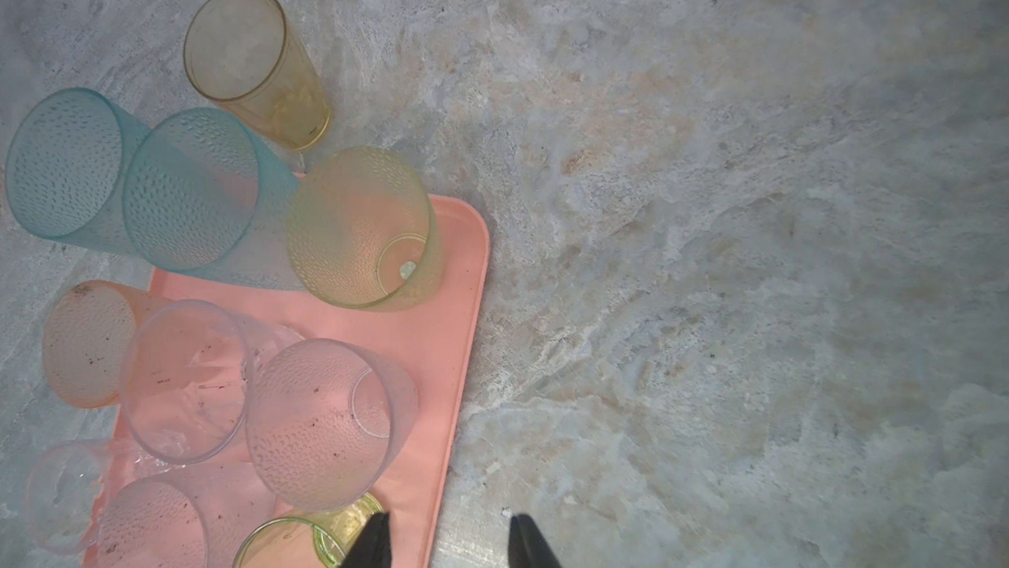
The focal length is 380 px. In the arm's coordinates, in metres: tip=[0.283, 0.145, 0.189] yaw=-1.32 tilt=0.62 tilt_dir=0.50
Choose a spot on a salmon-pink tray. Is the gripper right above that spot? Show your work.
Salmon-pink tray: pixel (423, 336)
Spot straight below the gripper: (490, 430)
Gap right in the picture ≈ -0.048 m
Gap up in the picture ≈ 0.063 m
Picture right, in the arm's axes = (cos(yaw), sin(yaw)) = (cos(-1.32), sin(-1.32)) = (0.248, -0.969)
Picture up, in the arm's axes = (-sin(yaw), cos(yaw)) = (0.969, 0.248)
Move = gap right × picture right + gap up × picture up = -0.048 × (0.248, -0.969) + 0.063 × (0.969, 0.248) = (0.049, 0.062) m
New position = tip + move = (0.283, 0.145) + (0.049, 0.062) = (0.332, 0.207) m
Distance to move = √(0.049² + 0.062²) = 0.079 m
Lined up (within 0.02 m)? 0.079 ≥ 0.02, so no
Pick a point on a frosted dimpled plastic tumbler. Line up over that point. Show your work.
Frosted dimpled plastic tumbler: pixel (77, 138)
Spot straight below the gripper: (490, 430)
Gap right in the picture ≈ -0.213 m
Gap up in the picture ≈ 0.158 m
Picture right, in the arm's axes = (cos(yaw), sin(yaw)) = (cos(-1.32), sin(-1.32)) = (0.248, -0.969)
Picture up, in the arm's axes = (-sin(yaw), cos(yaw)) = (0.969, 0.248)
Move = gap right × picture right + gap up × picture up = -0.213 × (0.248, -0.969) + 0.158 × (0.969, 0.248) = (0.100, 0.246) m
New position = tip + move = (0.283, 0.145) + (0.100, 0.246) = (0.383, 0.391) m
Distance to move = √(0.100² + 0.246²) = 0.266 m
Already lined up (within 0.02 m)? 0.266 ≥ 0.02, so no
